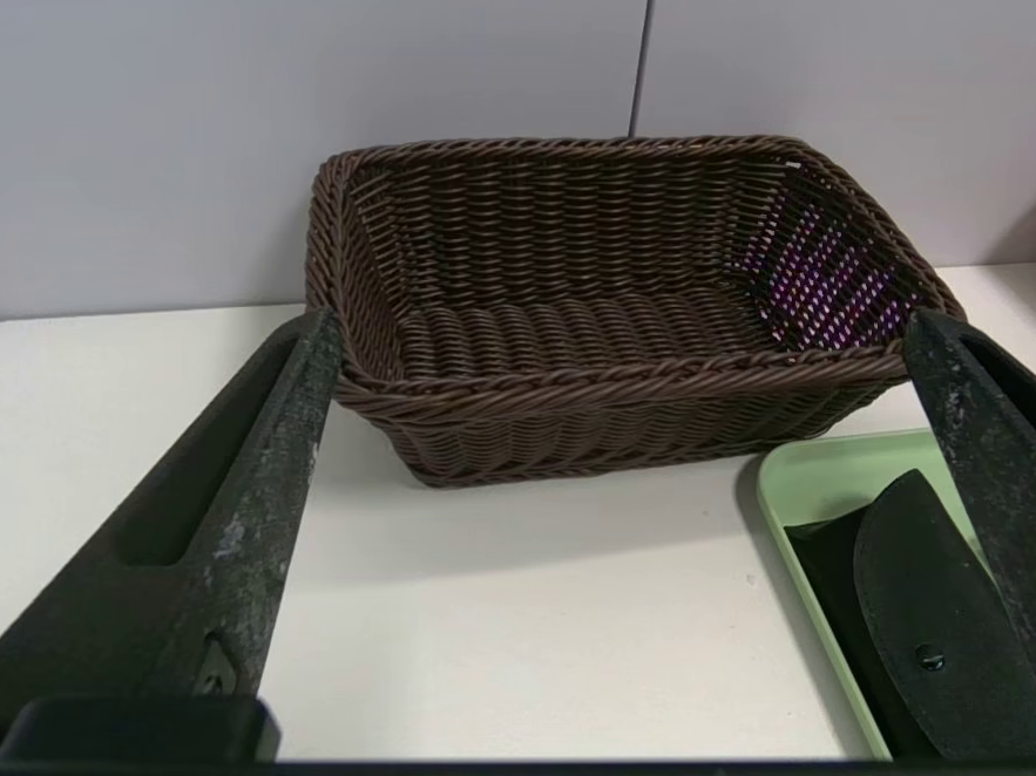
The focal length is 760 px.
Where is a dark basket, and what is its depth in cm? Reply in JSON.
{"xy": [608, 400], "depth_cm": 29.8}
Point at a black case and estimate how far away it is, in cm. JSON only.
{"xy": [935, 624], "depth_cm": 30.1}
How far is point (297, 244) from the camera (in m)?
0.454
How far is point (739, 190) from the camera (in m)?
0.470
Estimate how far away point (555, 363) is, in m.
0.440
